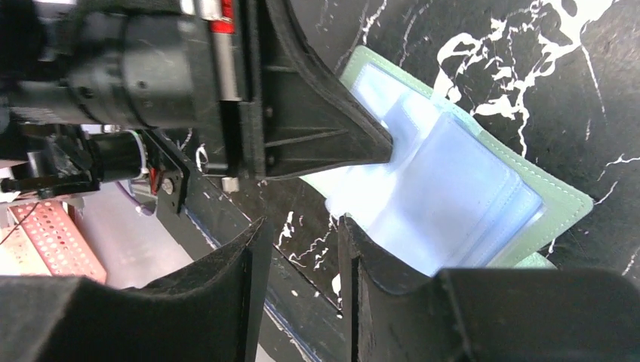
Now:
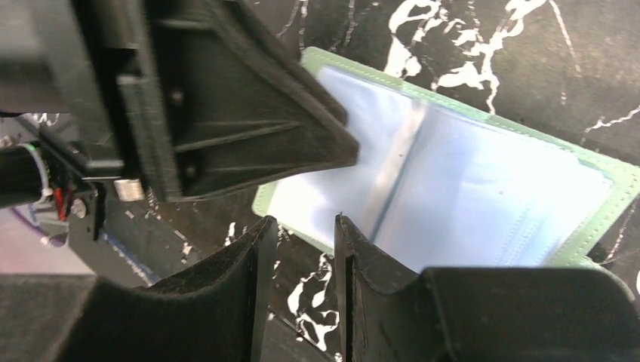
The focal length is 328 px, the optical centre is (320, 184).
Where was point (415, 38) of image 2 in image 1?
[458, 71]
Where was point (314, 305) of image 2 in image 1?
hidden
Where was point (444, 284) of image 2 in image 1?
on the gripper
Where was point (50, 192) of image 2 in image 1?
[146, 171]
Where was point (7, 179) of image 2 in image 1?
[118, 159]
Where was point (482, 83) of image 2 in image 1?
[514, 114]
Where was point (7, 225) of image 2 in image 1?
[111, 194]
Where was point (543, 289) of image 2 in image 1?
on the gripper
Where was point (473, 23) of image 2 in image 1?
[510, 62]
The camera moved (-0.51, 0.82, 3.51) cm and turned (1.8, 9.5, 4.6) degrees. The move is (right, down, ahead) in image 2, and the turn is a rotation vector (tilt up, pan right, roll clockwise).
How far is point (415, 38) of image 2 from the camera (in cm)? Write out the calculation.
Match in image 1: (458, 71)
Lens distortion: small
Corrected for the turn = (458, 71) rotated by (-1.8, -9.5, -4.6) degrees = (388, 80)
Parallax in y = 80 − 38 = 42 px
Pixels from centre = 80 − 184 = -104 px
Depth = (focal length × move down − pixels from centre × move ahead) / parallax = (328 × 0.82 − (-104) × 3.51) / 42 = (268.96 − (-365.04)) / 42 = 634 / 42 = 15.1 cm
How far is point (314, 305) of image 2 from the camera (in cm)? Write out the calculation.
Match in image 1: hidden, so can't triangulate
Depth by eye ≈ 21.7 cm
